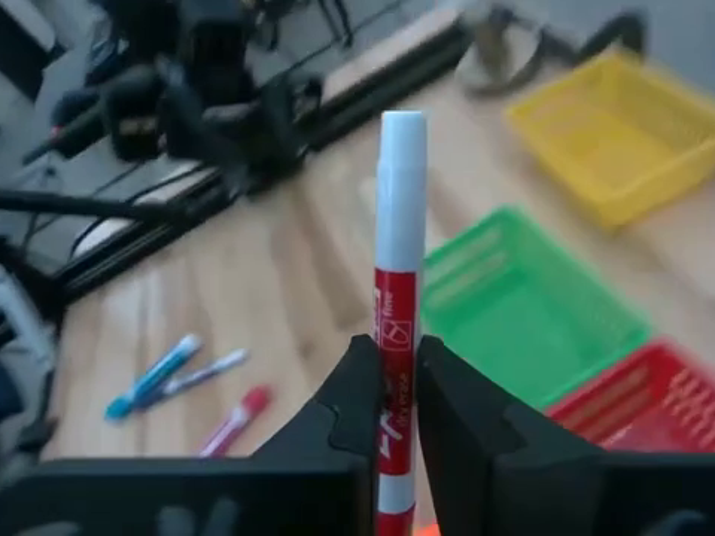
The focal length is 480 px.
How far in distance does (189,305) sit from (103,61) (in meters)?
0.76

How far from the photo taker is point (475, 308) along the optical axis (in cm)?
41.1

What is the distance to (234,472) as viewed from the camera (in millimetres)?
35

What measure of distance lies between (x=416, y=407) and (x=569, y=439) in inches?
1.45

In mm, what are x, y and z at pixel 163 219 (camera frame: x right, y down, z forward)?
(-264, -66, 651)

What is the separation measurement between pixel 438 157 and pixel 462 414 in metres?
0.51

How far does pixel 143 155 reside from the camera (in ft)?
1.27

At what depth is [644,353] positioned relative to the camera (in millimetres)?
283

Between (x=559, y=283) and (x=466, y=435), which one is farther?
(x=559, y=283)

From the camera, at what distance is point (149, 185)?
797 millimetres

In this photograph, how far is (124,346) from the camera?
57.8 centimetres

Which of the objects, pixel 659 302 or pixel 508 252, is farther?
pixel 508 252

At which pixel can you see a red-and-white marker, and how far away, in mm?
(393, 253), 91 mm

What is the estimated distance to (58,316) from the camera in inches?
26.55

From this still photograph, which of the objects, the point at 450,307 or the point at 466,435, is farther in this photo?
the point at 450,307

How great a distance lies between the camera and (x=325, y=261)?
20.56 inches

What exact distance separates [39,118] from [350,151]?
33.09 inches

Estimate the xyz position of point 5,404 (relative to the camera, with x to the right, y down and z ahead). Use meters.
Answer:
(-0.868, 0.336, 1.161)
